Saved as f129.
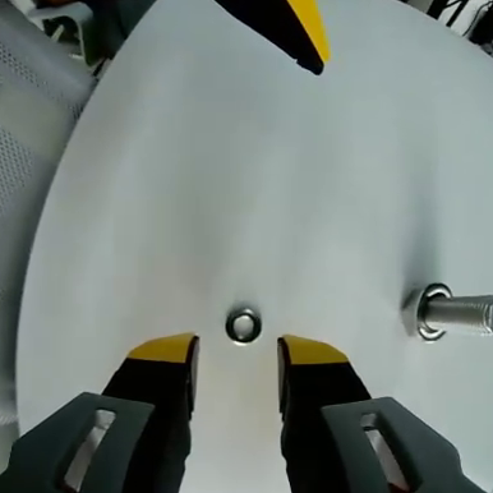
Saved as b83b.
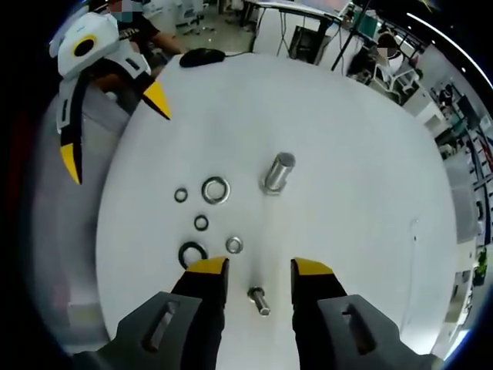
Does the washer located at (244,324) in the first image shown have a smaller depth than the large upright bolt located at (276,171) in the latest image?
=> yes
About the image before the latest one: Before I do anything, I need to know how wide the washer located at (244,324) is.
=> 19mm
